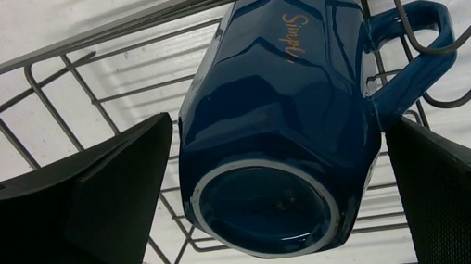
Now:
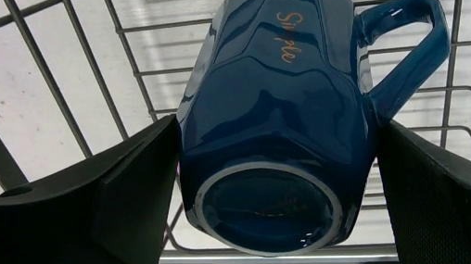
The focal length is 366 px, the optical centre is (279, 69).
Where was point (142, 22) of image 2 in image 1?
[116, 91]
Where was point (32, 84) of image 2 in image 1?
[48, 149]
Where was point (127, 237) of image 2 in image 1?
on the gripper
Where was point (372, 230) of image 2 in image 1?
[375, 252]
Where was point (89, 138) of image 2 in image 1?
hidden
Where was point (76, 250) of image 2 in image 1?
on the gripper
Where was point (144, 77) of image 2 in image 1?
hidden
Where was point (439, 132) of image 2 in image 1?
hidden
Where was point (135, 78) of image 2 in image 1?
hidden
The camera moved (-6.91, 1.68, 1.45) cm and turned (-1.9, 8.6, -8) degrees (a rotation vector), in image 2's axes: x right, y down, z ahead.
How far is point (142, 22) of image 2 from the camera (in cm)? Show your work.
Same point in image 1: (116, 91)
Lens distortion: small
With the camera's turn undone = (116, 91) rotated by (1.9, -8.6, 8) degrees = (44, 51)
Disparity in x = 44 − 142 = -98 px
Pixels from centre = 44 − 279 = -235 px
Depth = (focal length × move right − pixels from centre × move ahead) ÷ disparity = (366 × (-6.91) − (-235) × 1.45) ÷ (-98) = (-2529.06 − (-340.75)) ÷ (-98) = -2188.31 ÷ (-98) = 22.3 cm
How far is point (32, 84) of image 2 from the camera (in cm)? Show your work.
Same point in image 1: (48, 149)
Lens distortion: small
With the camera's turn undone = (48, 149) rotated by (1.9, -8.6, 8) degrees = (-45, 104)
Disparity in x = -45 − 32 = -77 px
Pixels from centre = -45 − 279 = -324 px
Depth = (focal length × move right − pixels from centre × move ahead) ÷ disparity = (366 × (-6.91) − (-324) × 1.45) ÷ (-77) = (-2529.06 − (-469.8)) ÷ (-77) = -2059.26 ÷ (-77) = 26.7 cm
